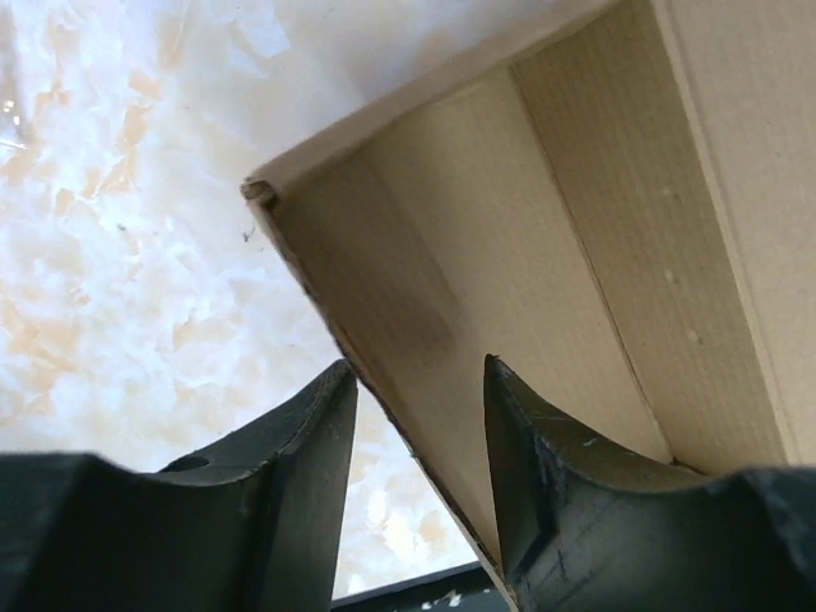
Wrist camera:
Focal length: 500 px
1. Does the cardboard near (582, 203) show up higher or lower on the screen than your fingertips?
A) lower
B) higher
B
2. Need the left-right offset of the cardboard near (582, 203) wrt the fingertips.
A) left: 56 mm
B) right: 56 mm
B
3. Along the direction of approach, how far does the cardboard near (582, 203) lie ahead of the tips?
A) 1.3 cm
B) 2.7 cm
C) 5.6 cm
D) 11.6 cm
C
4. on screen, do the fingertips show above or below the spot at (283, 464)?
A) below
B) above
B
